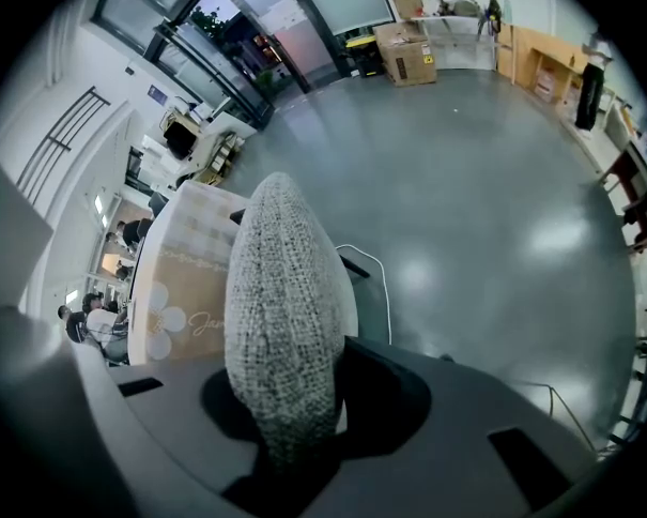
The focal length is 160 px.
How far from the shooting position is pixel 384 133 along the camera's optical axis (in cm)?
107.5

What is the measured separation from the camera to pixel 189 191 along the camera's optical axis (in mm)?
336

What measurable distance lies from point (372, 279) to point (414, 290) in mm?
212

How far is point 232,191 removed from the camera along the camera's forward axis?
189.4 centimetres

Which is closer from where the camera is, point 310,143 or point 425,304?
point 425,304

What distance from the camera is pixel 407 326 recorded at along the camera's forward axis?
67.4cm

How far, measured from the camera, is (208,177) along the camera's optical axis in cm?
212.4

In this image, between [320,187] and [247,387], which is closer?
[247,387]

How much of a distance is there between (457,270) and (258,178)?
1999 millimetres

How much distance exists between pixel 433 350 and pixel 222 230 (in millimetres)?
957

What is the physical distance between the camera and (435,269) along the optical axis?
0.696m

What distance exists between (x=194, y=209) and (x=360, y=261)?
762mm

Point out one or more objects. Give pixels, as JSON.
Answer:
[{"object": "woven grey fabric", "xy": [281, 302]}]

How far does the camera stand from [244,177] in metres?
1.862

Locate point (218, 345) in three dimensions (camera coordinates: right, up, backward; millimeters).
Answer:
(-301, -250, -384)

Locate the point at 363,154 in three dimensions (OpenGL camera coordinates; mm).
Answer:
(308, 804, -1100)

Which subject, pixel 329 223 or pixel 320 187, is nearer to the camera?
pixel 329 223

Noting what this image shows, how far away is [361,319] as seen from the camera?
30.16 inches
